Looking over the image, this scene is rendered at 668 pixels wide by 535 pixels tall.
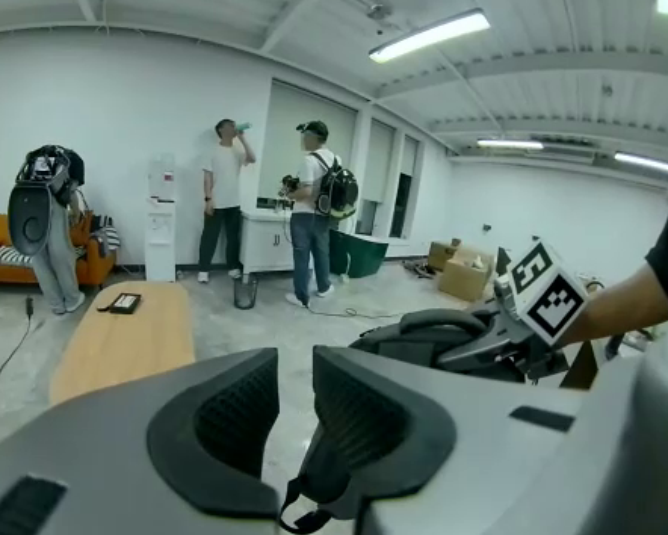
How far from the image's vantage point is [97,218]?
1444 millimetres

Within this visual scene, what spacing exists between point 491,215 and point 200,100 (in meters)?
5.817

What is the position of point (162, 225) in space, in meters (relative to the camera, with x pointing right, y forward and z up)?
(-1.586, 1.729, 0.365)

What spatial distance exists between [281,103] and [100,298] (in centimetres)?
281.0

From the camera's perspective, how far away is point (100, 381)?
1.433 ft

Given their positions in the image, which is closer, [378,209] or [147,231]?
[147,231]

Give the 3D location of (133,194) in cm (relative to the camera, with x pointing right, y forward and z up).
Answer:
(-198.6, 167.3, 70.7)

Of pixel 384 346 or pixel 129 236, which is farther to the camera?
pixel 129 236

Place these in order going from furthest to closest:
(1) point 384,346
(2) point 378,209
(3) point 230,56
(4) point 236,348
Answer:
(2) point 378,209
(3) point 230,56
(4) point 236,348
(1) point 384,346

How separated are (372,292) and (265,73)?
9.777 ft

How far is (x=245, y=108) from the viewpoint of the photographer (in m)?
2.085

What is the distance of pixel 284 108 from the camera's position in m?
2.421

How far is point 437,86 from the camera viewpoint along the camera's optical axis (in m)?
2.306

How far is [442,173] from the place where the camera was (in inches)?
194.80

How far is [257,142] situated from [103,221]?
189.4 cm

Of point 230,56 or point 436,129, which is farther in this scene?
point 436,129

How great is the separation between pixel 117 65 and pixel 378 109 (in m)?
3.709

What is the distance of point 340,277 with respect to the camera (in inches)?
117.65

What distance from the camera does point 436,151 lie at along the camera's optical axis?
459.3 cm

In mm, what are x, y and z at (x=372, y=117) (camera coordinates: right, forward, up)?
(707, 3304, 2445)

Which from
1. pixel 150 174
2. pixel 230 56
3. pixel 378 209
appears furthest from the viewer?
pixel 378 209

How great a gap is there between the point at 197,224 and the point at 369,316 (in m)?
2.069

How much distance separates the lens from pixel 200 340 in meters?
1.350
